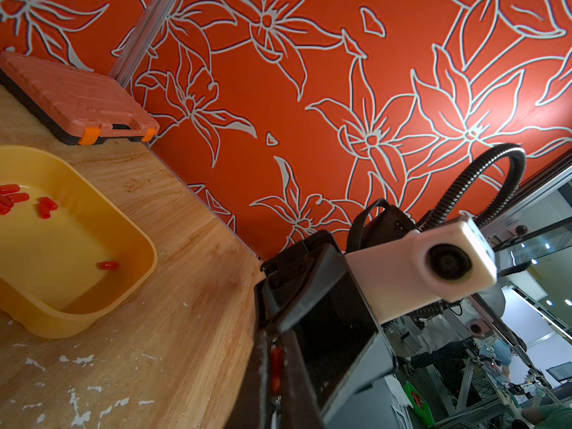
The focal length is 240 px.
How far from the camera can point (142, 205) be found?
50.9 centimetres

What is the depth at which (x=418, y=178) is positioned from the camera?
2.277 feet

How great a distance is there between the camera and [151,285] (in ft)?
1.328

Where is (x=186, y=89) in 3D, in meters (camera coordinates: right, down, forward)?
(-0.298, -0.349, 0.694)

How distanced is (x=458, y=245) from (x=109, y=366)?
1.267 ft

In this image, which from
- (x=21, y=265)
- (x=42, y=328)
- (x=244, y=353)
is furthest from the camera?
(x=244, y=353)

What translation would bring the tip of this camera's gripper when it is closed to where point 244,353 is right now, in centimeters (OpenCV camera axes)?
(-7.6, 20.1, 36.7)

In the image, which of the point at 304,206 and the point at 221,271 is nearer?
the point at 221,271

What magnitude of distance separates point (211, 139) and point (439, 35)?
644 mm

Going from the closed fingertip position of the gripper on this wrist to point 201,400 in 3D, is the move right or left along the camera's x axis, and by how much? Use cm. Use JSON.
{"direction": "left", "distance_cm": 11.8}

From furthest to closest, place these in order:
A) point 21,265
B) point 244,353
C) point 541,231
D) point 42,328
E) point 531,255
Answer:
1. point 531,255
2. point 541,231
3. point 244,353
4. point 21,265
5. point 42,328

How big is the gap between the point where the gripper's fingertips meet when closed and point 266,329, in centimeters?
0.6

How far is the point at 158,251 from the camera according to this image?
18.26 inches

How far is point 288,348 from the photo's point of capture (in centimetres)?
8.5

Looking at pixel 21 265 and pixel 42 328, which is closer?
pixel 42 328

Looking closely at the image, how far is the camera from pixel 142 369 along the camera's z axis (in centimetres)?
31.8

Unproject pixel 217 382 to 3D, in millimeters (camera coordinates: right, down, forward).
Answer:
(-111, 250, 385)

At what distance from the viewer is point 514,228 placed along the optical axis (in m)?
0.661

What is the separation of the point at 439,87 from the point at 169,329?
2.565ft

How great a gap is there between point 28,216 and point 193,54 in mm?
559

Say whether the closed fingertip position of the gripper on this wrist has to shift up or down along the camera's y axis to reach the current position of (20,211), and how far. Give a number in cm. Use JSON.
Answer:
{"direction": "up", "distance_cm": 5.2}

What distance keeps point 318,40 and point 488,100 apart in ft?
1.469

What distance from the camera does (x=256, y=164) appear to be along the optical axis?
0.736 m

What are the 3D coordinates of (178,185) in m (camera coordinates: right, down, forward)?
(-0.304, -0.079, 0.664)

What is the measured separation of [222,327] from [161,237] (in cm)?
21.2

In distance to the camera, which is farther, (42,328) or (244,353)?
(244,353)

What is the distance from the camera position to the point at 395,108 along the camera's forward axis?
2.119ft
